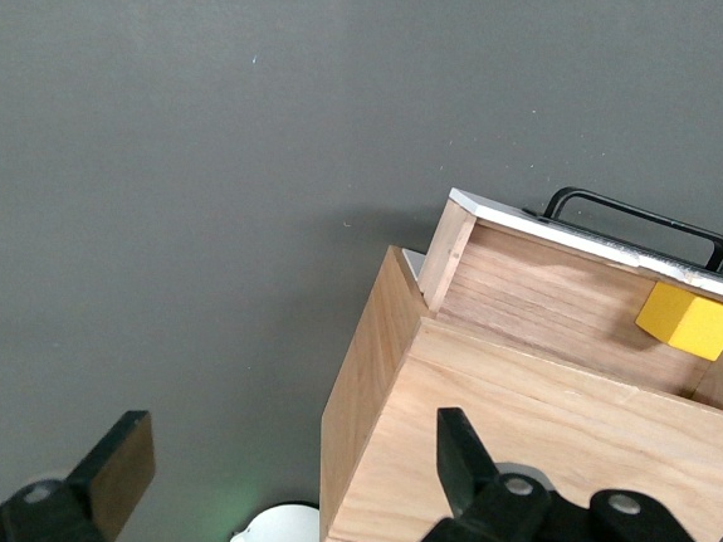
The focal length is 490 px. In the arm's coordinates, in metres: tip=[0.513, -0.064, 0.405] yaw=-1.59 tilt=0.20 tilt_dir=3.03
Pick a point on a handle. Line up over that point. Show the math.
Handle: pixel (634, 210)
Going straight down, the gripper lands at: (324, 208)
Error right in the image: about 0.262 m
Error up in the image: about 0.023 m
Image right, in the arm's axes = (cos(yaw), sin(yaw)) = (cos(-1.59), sin(-1.59)) = (-0.019, -1.000)
Image up, in the arm's axes = (-sin(yaw), cos(yaw)) = (1.000, -0.019)
Move = error right * image right + error up * image up = 0.262 * (-0.019, -1.000) + 0.023 * (1.000, -0.019) = (0.018, -0.262) m
Target = tip + move = (0.513, -0.064) + (0.018, -0.262) = (0.531, -0.326) m
Length of the move = sqrt(0.018^2 + (-0.262)^2) = 0.263 m
Already lined up (within 0.02 m)? 0.263 >= 0.02, so no
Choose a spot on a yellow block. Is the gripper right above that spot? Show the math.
Yellow block: pixel (688, 321)
Going straight down, the gripper lands at: (324, 208)
Error right in the image: about 0.311 m
Error up in the image: about -0.069 m
Image right, in the arm's axes = (cos(yaw), sin(yaw)) = (cos(-1.59), sin(-1.59)) = (-0.019, -1.000)
Image up, in the arm's axes = (-sin(yaw), cos(yaw)) = (1.000, -0.019)
Move = error right * image right + error up * image up = 0.311 * (-0.019, -1.000) + (-0.069) * (1.000, -0.019) = (-0.075, -0.310) m
Target = tip + move = (0.513, -0.064) + (-0.075, -0.310) = (0.438, -0.374) m
Length of the move = sqrt((-0.075)^2 + (-0.310)^2) = 0.319 m
Lined up (within 0.02 m)? 0.319 >= 0.02, so no
